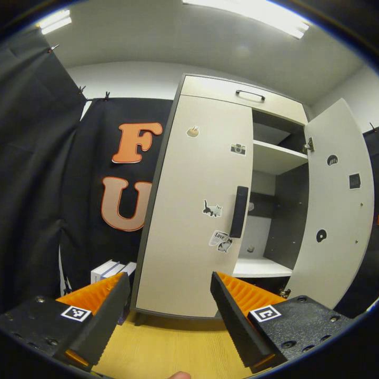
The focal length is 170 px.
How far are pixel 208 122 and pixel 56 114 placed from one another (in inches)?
29.99

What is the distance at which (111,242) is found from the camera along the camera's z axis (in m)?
0.89

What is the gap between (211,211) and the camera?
0.42 metres

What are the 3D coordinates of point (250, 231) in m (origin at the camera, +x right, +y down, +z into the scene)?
(0.292, 0.225, 0.741)

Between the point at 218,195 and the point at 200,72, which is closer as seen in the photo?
the point at 218,195

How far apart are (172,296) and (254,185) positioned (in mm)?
637

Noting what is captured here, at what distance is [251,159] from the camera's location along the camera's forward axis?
455 mm

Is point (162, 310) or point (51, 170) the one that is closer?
point (162, 310)

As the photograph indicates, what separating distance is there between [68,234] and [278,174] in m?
1.16

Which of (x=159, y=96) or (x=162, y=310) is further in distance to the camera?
(x=159, y=96)

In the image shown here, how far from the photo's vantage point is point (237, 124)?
1.562 ft

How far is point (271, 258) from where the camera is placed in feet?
2.06

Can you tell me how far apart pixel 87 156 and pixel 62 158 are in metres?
0.16

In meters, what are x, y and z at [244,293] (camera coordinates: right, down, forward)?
(0.042, 0.084, 0.095)

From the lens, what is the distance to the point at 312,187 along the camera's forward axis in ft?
1.49

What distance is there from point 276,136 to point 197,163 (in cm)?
46.9

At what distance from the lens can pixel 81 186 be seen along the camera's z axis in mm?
814

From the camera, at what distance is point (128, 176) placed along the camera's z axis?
911 mm

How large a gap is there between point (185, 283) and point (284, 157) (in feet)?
1.82

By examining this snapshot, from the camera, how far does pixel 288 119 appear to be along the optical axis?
1.634ft

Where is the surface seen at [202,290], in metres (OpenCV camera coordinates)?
(0.042, 0.312, 0.385)

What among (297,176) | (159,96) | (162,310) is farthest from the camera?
(159,96)

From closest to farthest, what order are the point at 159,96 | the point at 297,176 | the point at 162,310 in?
the point at 162,310, the point at 297,176, the point at 159,96
